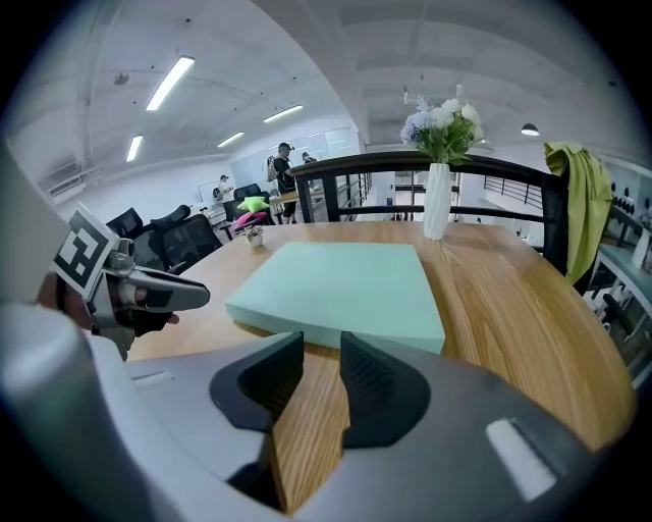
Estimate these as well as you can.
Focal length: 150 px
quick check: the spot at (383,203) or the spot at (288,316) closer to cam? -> the spot at (288,316)
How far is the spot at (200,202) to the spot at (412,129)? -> approx. 639 centimetres
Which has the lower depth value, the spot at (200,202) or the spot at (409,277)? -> the spot at (409,277)
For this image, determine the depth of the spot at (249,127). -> approx. 400 centimetres
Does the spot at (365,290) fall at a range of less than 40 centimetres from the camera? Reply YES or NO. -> YES
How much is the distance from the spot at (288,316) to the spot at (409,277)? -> approx. 19 centimetres
